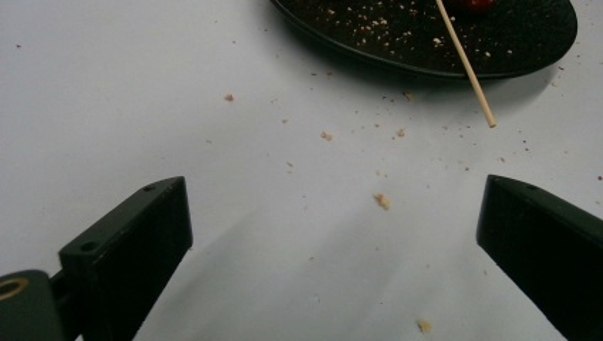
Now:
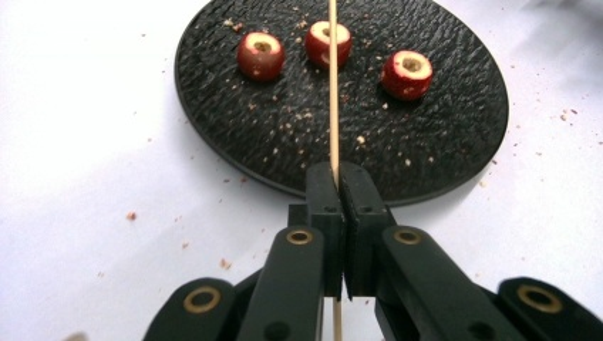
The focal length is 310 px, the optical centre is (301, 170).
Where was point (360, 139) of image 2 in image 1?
[436, 40]
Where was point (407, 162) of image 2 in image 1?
[487, 54]
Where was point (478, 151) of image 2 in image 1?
[554, 44]
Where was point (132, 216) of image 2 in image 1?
[230, 98]
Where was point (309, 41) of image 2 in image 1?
out of view
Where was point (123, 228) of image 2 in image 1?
[222, 107]
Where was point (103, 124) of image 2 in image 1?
[187, 29]
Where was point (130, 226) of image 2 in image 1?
[229, 106]
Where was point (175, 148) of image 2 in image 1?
[260, 49]
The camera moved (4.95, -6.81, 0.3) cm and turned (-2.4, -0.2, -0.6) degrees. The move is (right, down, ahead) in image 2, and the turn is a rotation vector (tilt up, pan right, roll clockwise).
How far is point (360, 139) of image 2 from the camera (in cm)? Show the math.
Match in image 1: (436, 40)
Lens distortion: small
Without the rotation = (436, 40) rotated by (2.4, 0.2, 0.6) degrees = (441, 26)
Disparity in y = 26 - 139 = -113 px
Pixels from centre = 26 - 170 = -144 px
Depth = (focal length * move down - pixels from centre * move ahead) / disparity = (310 * (-6.81) - (-144) * 0.3) / (-113) = (-2111.1 - (-43.2)) / (-113) = -2067.9 / (-113) = 18.3 cm
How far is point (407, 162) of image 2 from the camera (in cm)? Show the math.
Match in image 1: (487, 54)
Lens distortion: small
Without the rotation = (487, 54) rotated by (2.4, 0.2, 0.6) degrees = (493, 41)
Disparity in y = 41 - 162 = -121 px
Pixels from centre = 41 - 170 = -129 px
Depth = (focal length * move down - pixels from centre * move ahead) / disparity = (310 * (-6.81) - (-129) * 0.3) / (-121) = (-2111.1 - (-38.7)) / (-121) = -2072.4 / (-121) = 17.1 cm
